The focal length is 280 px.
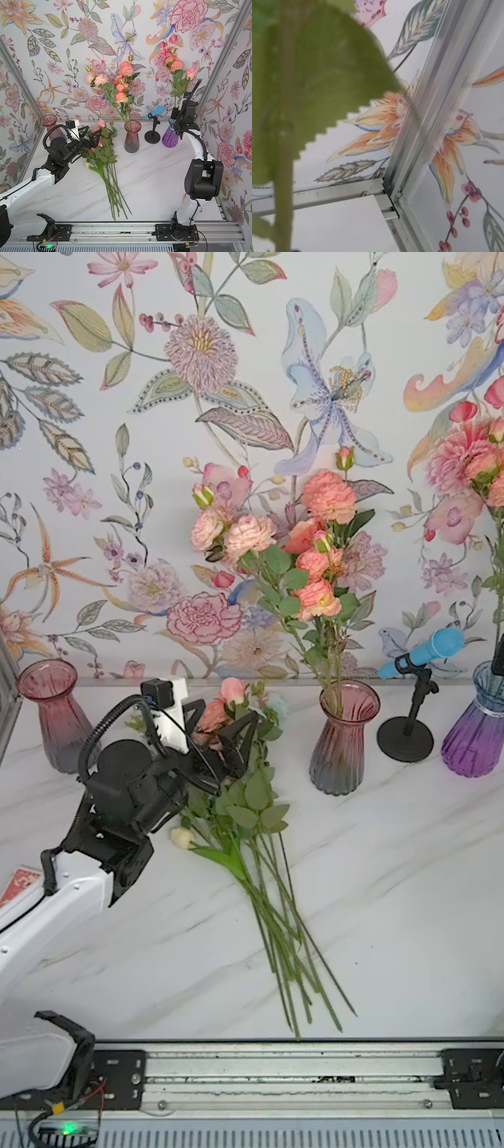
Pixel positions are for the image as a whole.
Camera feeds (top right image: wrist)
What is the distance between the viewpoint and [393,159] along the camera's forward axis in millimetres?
492

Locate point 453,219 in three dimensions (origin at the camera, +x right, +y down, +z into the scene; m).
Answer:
(0.093, 0.117, 0.440)

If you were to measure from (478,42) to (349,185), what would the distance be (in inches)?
10.73

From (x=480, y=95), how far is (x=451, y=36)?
70mm

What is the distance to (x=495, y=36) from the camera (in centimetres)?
34.0

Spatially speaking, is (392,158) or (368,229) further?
(392,158)

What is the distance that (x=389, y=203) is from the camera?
49.3 cm

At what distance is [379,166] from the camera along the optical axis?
500 millimetres

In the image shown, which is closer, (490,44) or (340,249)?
(490,44)

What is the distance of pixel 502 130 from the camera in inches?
13.95

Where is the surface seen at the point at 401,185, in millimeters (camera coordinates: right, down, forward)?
(31, 89, 496)

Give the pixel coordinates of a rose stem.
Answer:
[285, 224]

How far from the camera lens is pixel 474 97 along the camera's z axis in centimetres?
37.8

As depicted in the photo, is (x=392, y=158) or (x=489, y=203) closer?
(x=489, y=203)

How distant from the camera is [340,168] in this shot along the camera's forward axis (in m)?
0.461

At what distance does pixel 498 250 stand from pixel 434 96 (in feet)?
0.577

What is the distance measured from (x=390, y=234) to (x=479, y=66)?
0.239 meters

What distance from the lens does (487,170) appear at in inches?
14.87
